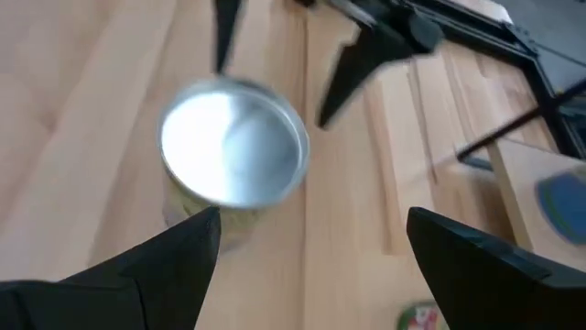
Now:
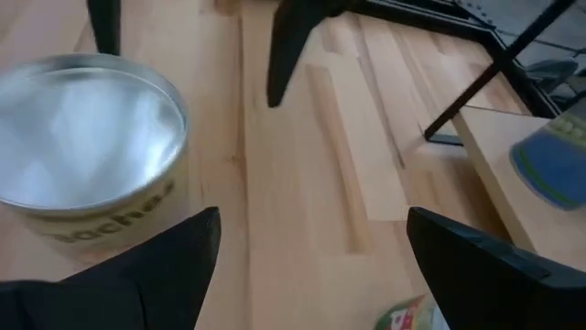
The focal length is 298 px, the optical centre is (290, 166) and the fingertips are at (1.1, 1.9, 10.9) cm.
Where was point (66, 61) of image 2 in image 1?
[224, 83]
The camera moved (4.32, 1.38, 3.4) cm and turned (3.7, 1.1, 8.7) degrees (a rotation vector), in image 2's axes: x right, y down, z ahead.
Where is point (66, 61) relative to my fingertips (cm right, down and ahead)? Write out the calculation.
In image 1: (224, 83)
Lens distortion: small
With the camera's turn undone = (224, 83) rotated by (-3.7, -1.1, -8.7) degrees = (209, 114)
Shift in x = 209 - 66 = 143 px
Pixels from centre = 209 - 290 = -81 px
Depth = (focal length · move right - pixels from centre · move ahead) / shift = (298 · 4.32 - (-81) · 3.4) / 143 = (1287.36 - (-275.4)) / 143 = 1562.76 / 143 = 10.9 cm
Right of the camera = (x - centre x) · depth / focal length = (66 - 290) · 10.9 / 298 = -8.2 cm
Down from the camera = (y - centre y) · depth / focal length = (61 - 166) · 10.9 / 298 = -3.8 cm
Offset = (right, down, depth) - fingertips = (-8.2, -3.8, 10.9) - (1.1, 1.9, 10.9) = (-9.3, -5.7, 0.0) cm
Between the fingers? no
